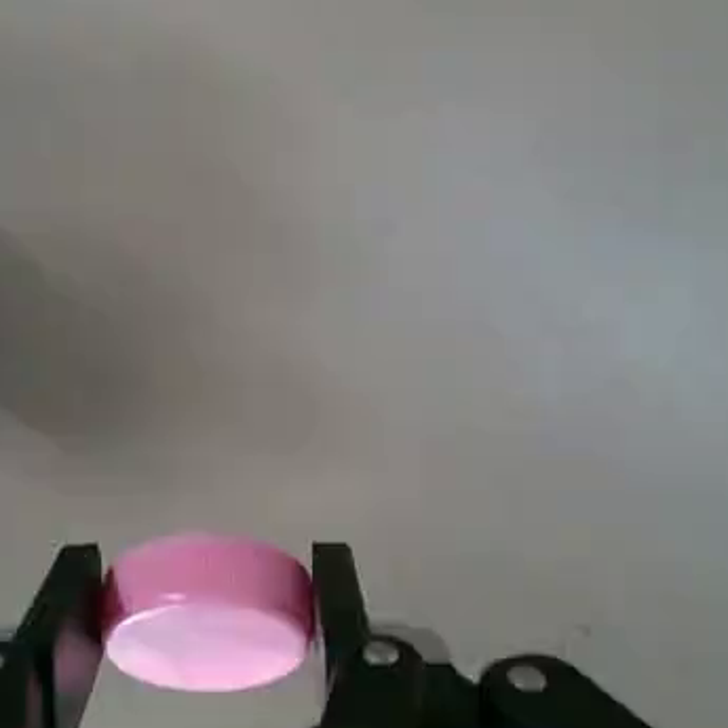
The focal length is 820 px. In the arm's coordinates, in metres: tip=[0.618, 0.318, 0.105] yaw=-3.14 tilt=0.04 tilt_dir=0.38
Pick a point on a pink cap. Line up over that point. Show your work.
Pink cap: pixel (209, 610)
Going straight down, the gripper lands at: (211, 576)
Error right in the picture: about 0.001 m
Error up in the picture: about 0.003 m
Picture right, in the arm's axes = (cos(yaw), sin(yaw)) = (cos(-3.14), sin(-3.14)) = (-1.000, -0.002)
Picture up, in the arm's axes = (-sin(yaw), cos(yaw)) = (0.002, -1.000)
Move = error right * picture right + error up * picture up = 0.001 * (-1.000, -0.002) + 0.003 * (0.002, -1.000) = (-0.001, -0.003) m
Goal = tip + move = (0.618, 0.318) + (-0.001, -0.003) = (0.617, 0.315) m
Length of the move = sqrt((-0.001)^2 + (-0.003)^2) = 0.003 m
Lined up before the move (within 0.02 m)? 0.003 < 0.02, so yes
